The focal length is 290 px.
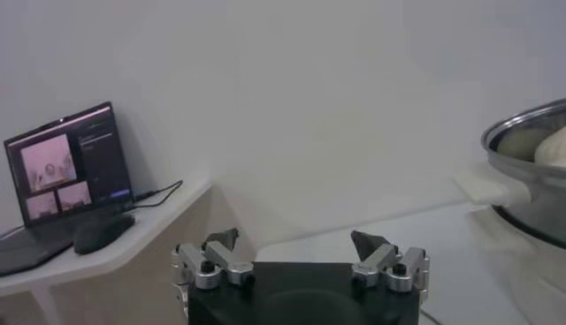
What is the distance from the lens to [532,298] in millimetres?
315

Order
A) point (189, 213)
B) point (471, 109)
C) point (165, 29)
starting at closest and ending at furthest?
point (471, 109) → point (165, 29) → point (189, 213)

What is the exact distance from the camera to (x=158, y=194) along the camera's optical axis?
0.683 metres

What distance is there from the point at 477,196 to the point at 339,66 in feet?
1.327

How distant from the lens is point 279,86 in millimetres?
632

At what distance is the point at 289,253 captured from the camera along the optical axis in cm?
66.3

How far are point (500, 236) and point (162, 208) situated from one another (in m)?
0.536

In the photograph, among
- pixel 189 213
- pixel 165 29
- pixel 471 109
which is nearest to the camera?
pixel 471 109

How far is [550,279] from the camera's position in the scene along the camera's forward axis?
276 millimetres

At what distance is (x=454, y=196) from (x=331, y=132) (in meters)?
0.302

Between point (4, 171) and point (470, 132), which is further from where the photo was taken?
point (4, 171)

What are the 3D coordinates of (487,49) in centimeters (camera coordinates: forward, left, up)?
(55.3, -39.1, 22.1)

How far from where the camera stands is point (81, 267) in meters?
0.406

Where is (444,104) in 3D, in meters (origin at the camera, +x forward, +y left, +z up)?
(0.590, -0.326, 0.121)

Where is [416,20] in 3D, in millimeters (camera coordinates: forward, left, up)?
(560, -257, 277)

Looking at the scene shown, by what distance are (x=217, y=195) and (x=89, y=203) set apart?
1.022ft

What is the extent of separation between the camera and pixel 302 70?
2.018ft

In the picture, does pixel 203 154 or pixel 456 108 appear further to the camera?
pixel 203 154

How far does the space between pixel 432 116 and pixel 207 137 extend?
1.632 feet

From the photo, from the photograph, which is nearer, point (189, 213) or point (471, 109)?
point (471, 109)

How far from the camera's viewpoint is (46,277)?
1.382 ft

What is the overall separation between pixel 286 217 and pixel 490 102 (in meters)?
0.496

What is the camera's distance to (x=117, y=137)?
26.57 inches
